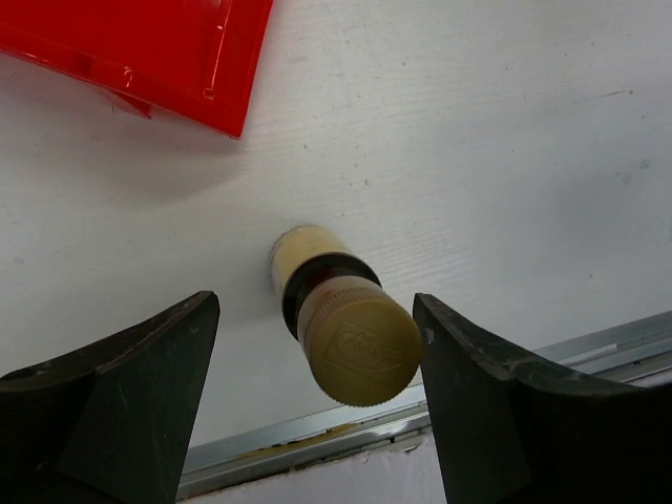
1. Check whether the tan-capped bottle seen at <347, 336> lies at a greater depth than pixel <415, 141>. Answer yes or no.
no
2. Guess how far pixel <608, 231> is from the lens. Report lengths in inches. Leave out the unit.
10.8
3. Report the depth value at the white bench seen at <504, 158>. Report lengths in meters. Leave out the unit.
0.257
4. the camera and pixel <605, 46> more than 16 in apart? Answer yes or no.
no
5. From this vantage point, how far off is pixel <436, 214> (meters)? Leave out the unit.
0.255
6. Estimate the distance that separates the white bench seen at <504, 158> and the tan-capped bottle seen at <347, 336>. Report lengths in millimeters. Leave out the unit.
208
